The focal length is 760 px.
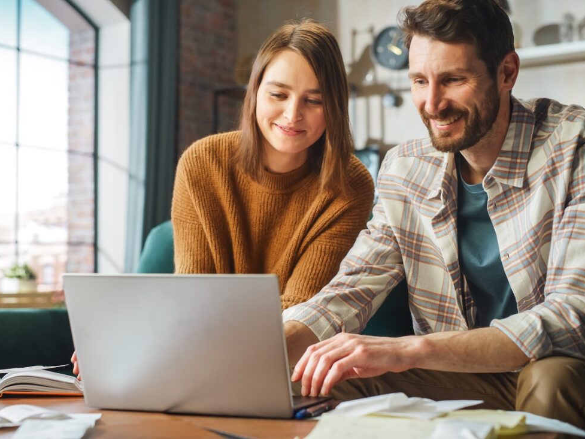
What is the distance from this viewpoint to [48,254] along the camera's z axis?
465cm

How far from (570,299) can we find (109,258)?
3801 mm

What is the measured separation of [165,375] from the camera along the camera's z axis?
109 centimetres

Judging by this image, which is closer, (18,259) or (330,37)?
(330,37)

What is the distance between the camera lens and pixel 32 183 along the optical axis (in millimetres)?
4529

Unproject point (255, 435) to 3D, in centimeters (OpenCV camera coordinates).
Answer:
(-5, 28, 99)

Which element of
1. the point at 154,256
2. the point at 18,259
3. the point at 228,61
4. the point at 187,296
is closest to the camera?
the point at 187,296

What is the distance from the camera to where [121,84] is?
4808 mm

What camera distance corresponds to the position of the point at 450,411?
3.36 feet

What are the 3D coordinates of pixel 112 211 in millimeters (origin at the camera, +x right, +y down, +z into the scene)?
(-1131, -49, 4804)

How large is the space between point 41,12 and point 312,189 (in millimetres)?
3281

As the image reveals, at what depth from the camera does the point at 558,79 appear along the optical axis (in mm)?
4562

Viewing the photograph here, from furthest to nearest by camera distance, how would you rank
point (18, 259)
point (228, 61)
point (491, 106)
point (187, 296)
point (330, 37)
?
point (228, 61) → point (18, 259) → point (330, 37) → point (491, 106) → point (187, 296)

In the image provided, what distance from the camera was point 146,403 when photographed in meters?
1.14

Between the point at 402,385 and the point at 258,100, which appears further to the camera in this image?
the point at 258,100

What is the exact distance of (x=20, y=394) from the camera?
4.33ft

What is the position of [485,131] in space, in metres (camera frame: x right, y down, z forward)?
(0.41, -0.19, 1.61)

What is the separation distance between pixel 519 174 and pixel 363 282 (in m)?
0.40

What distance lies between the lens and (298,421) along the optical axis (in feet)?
3.50

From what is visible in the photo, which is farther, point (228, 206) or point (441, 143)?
point (228, 206)

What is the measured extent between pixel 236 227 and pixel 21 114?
2.90 m

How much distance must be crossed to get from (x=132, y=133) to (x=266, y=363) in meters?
3.81

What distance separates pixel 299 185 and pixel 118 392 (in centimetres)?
99
